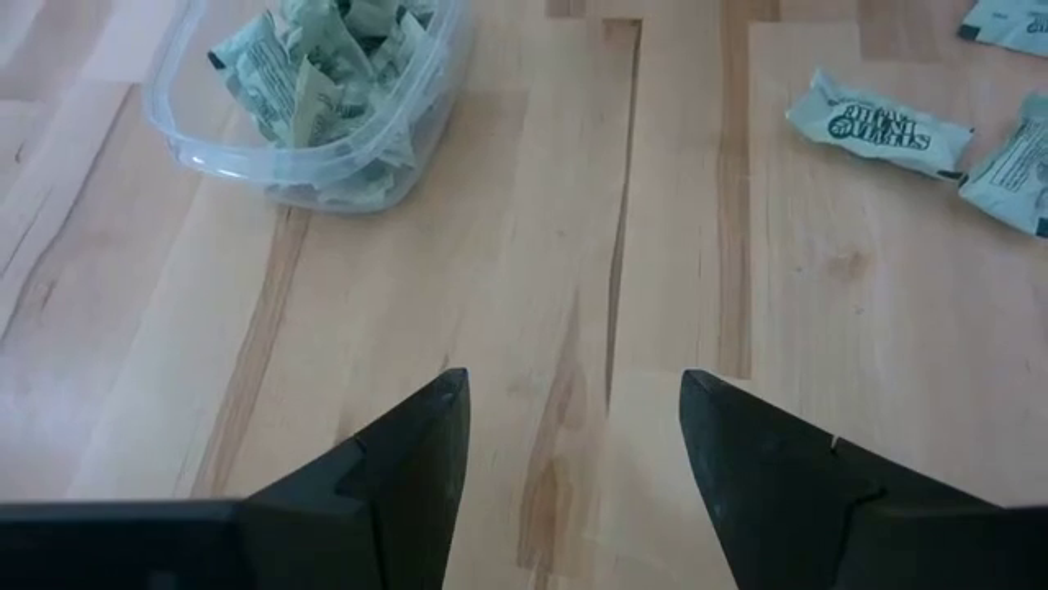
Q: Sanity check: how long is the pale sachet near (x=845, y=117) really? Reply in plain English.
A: The true length of the pale sachet near (x=845, y=117), not its pixel size, is 57 millimetres.
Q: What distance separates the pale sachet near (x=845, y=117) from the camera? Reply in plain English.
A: From the look of it, the pale sachet near (x=845, y=117) is 192 millimetres from the camera.
